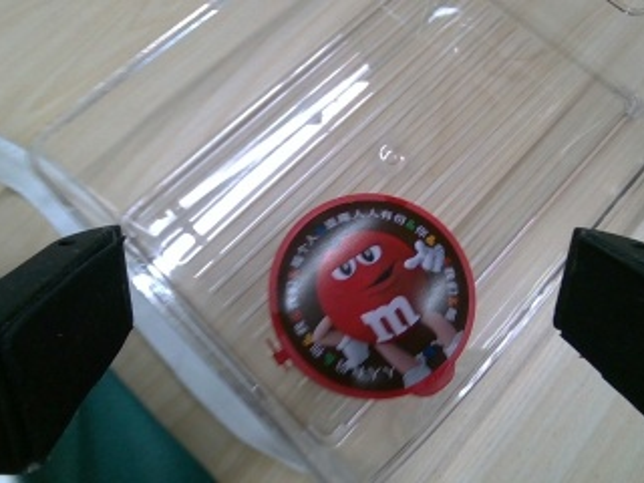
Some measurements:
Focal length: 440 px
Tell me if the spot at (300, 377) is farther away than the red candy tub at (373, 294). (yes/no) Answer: yes
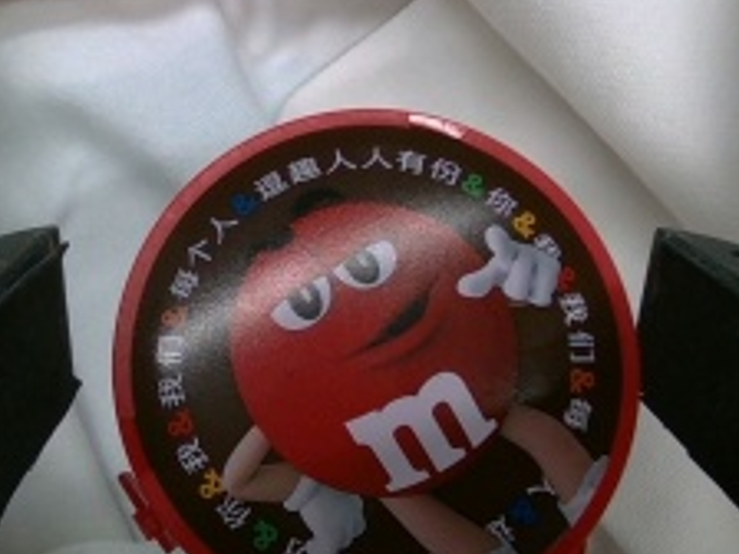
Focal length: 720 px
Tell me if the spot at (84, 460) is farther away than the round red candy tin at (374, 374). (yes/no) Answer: yes
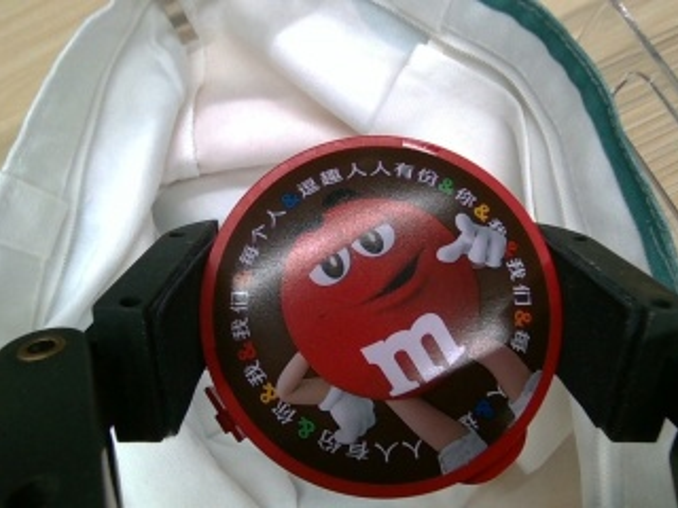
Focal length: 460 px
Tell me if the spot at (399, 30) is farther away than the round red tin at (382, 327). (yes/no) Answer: yes
